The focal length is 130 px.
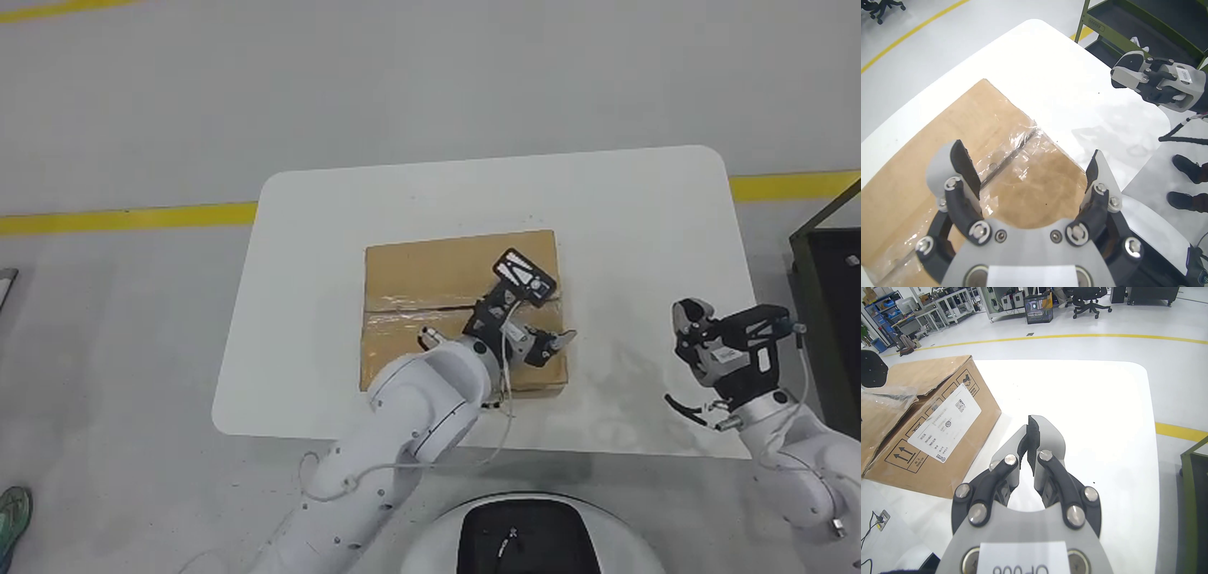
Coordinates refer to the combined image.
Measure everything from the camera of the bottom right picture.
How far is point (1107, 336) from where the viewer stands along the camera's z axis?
5.688 feet

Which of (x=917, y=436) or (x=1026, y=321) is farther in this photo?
(x=1026, y=321)

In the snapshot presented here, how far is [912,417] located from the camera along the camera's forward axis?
174 millimetres

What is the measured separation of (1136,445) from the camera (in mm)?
236

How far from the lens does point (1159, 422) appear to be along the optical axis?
863mm

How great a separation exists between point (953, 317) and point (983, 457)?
5.24m

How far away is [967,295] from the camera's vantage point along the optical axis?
364.0 cm

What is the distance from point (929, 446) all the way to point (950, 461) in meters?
0.05

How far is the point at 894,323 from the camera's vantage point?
344.9 centimetres

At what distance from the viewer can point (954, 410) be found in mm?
231

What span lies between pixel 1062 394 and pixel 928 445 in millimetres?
316

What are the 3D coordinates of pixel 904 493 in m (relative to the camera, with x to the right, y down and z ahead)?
(-0.299, 0.163, 0.289)

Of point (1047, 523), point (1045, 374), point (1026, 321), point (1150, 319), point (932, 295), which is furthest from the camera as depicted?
point (932, 295)

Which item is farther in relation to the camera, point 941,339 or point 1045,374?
point 941,339

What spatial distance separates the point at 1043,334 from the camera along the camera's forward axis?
2127 mm

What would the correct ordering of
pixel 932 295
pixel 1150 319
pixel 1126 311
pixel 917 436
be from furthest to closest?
pixel 932 295
pixel 1126 311
pixel 1150 319
pixel 917 436

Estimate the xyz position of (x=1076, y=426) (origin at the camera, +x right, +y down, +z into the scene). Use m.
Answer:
(0.105, 0.004, 0.290)

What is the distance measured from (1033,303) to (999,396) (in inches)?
112.83

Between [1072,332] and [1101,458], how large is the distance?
2.37 meters

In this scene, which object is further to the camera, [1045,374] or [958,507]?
[1045,374]

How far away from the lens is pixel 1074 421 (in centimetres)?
30.0

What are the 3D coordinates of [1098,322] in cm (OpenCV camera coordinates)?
(115.4, -171.2, 204.7)

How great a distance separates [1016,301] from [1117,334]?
7.405 ft
